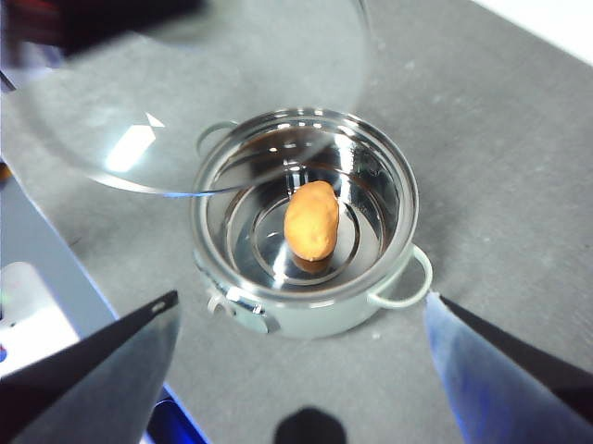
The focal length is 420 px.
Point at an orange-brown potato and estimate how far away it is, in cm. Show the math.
Location: (311, 220)
Opposite edges: (311, 182), (311, 261)
Size in the image = 261 - 182 = 79 px
Actual size: about 9.0 cm
Depth = focal length * actual size / size in the image = 420 * 9.0 / 79 = 47.8 cm
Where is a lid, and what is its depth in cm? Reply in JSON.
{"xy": [185, 92], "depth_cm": 68.8}
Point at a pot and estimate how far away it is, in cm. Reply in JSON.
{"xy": [324, 319], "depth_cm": 41.1}
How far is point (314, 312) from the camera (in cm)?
39.0
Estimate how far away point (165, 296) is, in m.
0.121
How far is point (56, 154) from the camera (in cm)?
63.7
